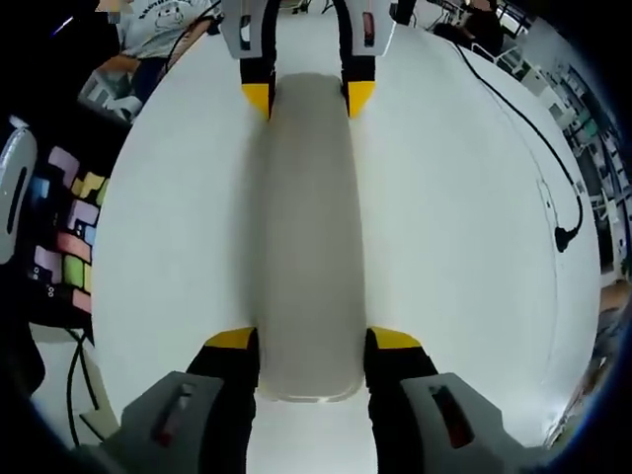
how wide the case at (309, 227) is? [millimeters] 49 mm
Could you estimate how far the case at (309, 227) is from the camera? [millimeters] 101 mm
